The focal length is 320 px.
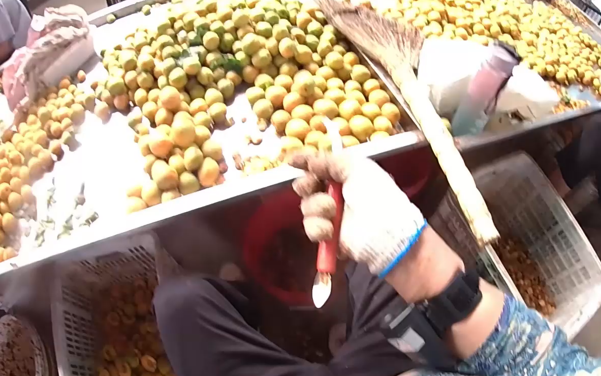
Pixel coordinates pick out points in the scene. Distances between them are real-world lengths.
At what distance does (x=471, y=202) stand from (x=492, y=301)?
263 mm

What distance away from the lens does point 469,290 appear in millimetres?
232

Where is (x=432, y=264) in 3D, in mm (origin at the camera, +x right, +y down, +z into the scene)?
(111, 66, 246)

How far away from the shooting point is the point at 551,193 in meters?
0.70

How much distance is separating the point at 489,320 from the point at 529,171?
0.76m

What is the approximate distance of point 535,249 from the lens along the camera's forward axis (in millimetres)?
804

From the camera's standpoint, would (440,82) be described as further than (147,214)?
Yes

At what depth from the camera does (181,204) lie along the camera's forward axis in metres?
0.52

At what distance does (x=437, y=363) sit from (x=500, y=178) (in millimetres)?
782

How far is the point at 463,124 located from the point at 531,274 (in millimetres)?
619

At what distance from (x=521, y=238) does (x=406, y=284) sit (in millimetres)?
897

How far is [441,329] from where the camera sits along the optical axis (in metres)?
0.24

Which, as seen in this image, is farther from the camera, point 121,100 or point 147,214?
point 121,100

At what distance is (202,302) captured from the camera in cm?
40.2

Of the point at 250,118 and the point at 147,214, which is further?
the point at 250,118

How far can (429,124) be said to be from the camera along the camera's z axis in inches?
21.57

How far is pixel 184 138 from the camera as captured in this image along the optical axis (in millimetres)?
565

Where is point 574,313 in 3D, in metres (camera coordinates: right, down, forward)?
(0.740, 0.360, 0.569)

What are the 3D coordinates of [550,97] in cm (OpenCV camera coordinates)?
(54.2, -20.6, 51.0)

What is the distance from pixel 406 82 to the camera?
617mm

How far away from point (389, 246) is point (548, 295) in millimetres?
956
